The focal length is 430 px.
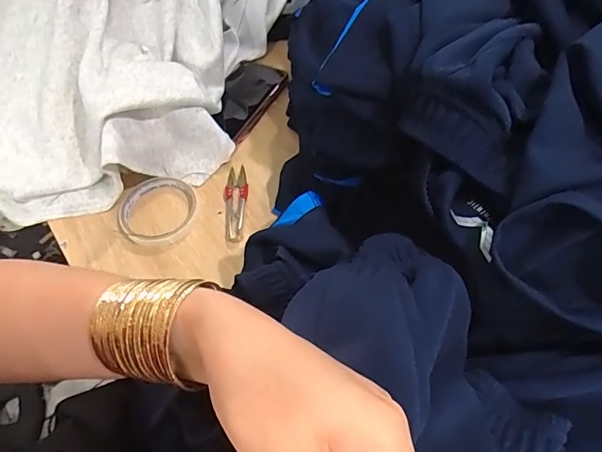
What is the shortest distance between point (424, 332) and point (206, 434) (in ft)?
0.492

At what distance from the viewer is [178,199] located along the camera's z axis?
1.637ft

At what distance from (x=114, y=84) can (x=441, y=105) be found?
339 mm

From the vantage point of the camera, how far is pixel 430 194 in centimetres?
30.0

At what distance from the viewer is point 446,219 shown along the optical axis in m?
0.295

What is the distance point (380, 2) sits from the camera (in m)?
0.382

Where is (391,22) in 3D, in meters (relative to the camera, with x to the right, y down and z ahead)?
(0.077, -0.173, 0.369)

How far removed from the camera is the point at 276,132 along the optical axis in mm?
542

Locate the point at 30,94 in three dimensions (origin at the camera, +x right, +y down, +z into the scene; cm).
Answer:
(-31.4, -15.3, 50.2)

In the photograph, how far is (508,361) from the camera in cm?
27.8

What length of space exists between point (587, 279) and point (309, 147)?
269 millimetres

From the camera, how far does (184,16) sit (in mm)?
552

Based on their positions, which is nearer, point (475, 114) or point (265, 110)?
point (475, 114)

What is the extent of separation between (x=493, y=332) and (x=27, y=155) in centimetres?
51.9

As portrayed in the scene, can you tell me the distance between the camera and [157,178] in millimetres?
501

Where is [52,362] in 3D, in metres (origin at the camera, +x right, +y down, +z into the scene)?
(-0.138, 0.075, 0.240)

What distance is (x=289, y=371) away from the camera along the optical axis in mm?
164

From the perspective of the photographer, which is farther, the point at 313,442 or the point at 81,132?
the point at 81,132

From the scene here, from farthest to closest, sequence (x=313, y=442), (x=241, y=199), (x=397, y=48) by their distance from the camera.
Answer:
(x=241, y=199) > (x=397, y=48) > (x=313, y=442)

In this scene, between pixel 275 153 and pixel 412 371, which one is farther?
pixel 275 153

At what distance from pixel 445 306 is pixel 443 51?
0.617 feet

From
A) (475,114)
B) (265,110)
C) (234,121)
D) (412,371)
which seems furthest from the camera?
(234,121)

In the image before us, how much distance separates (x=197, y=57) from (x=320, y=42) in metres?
0.206
